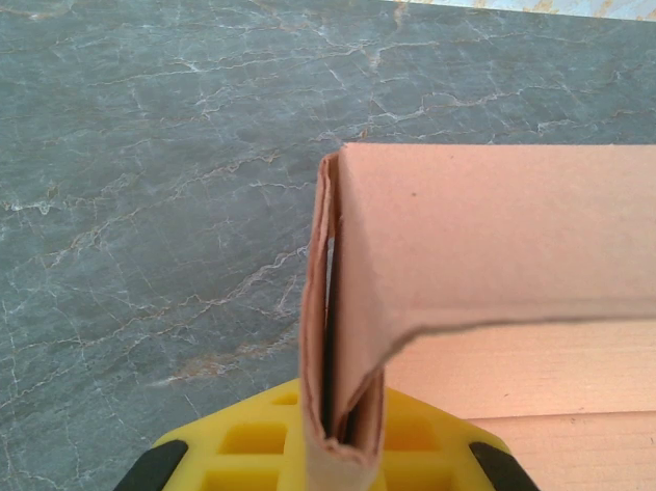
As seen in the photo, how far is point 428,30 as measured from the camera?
35.5cm

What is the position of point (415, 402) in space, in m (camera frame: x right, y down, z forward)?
(0.016, 0.030, 0.077)

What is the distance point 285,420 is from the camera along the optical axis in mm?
71

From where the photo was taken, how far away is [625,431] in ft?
0.436

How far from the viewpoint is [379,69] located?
1.042ft

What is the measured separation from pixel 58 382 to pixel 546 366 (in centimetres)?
19.0

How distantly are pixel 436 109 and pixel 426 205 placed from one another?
0.273 meters

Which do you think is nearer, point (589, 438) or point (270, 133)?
point (589, 438)

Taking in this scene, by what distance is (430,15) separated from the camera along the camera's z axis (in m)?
0.368

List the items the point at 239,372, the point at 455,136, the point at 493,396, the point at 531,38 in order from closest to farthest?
the point at 493,396
the point at 239,372
the point at 455,136
the point at 531,38

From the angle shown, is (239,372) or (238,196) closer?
(239,372)

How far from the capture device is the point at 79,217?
215mm

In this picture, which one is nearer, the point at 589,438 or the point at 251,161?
the point at 589,438

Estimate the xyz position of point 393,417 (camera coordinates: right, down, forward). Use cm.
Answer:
(1.1, 3.0, 7.1)

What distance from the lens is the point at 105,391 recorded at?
0.580ft

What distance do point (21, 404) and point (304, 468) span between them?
0.173m

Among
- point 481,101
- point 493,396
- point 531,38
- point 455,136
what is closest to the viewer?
point 493,396

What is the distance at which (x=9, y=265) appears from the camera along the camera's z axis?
196 millimetres

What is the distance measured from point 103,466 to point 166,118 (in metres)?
0.196

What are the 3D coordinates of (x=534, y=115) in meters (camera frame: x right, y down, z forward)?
(0.162, -0.102, 0.321)

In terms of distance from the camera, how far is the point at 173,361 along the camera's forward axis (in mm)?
188

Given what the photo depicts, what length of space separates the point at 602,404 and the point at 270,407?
11.0 cm

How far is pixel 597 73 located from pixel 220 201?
0.354 metres
